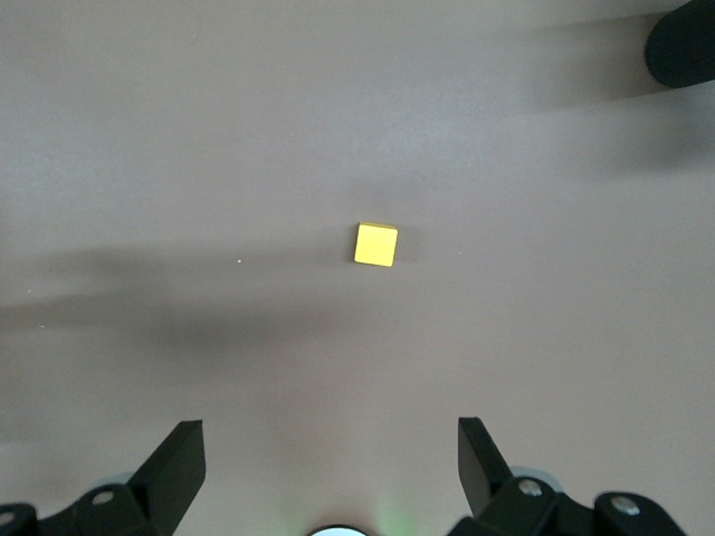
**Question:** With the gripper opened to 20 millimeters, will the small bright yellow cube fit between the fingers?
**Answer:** No

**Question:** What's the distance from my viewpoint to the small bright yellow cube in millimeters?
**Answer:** 558 millimeters

